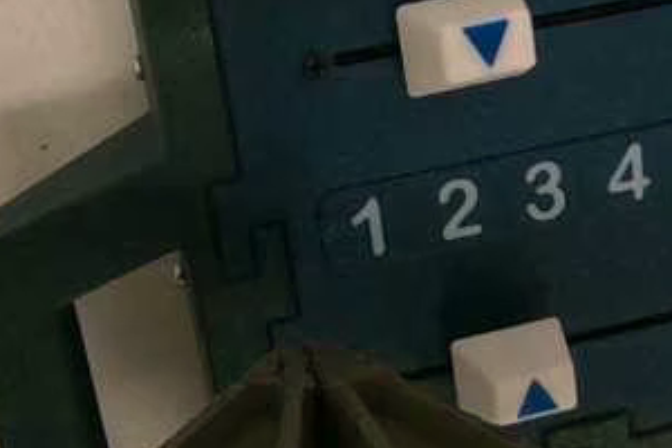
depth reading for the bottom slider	6 inches
